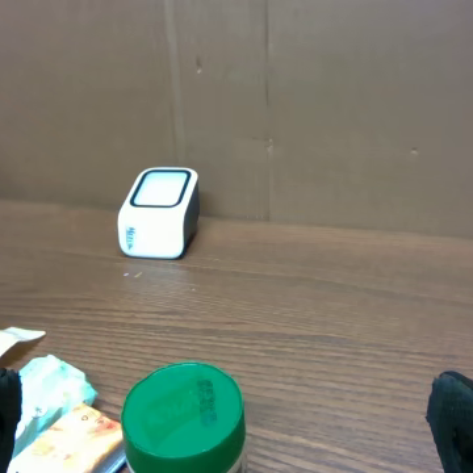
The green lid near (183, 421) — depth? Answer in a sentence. The green lid near (183, 421) lies at roughly 8.7 inches from the camera.
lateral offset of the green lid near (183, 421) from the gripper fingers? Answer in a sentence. Relative to the jaws, the side-to-side position of the green lid near (183, 421) is 0.9 inches to the left.
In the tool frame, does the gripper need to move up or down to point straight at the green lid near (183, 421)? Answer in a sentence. In the gripper's own frame, the vertical direction toward the green lid near (183, 421) is down.
